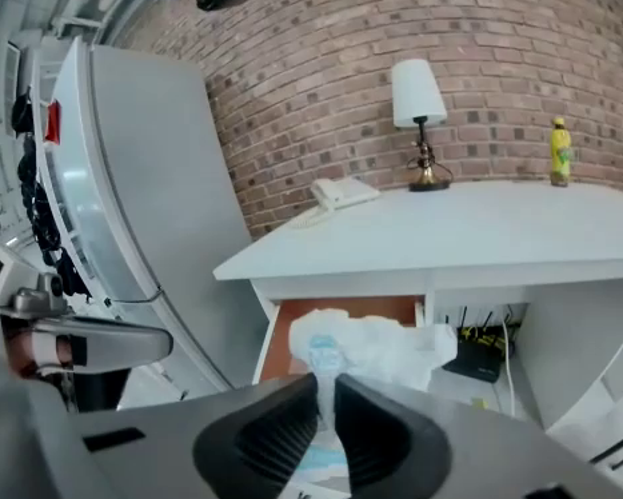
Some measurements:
1. Along the viewing direction, how far away is the phone at (x=342, y=192)? No need to be exact.
approximately 559mm
2. I want to know how far the phone at (x=342, y=192) is from the lamp at (x=418, y=99). No need to be exact.
approximately 339mm
3. Depth reading at the spot at (x=300, y=250)? No need to be exact.
approximately 324mm
4. how far away is the lamp at (x=418, y=99) from the camera in this shot
No need to be exact.
approximately 430mm
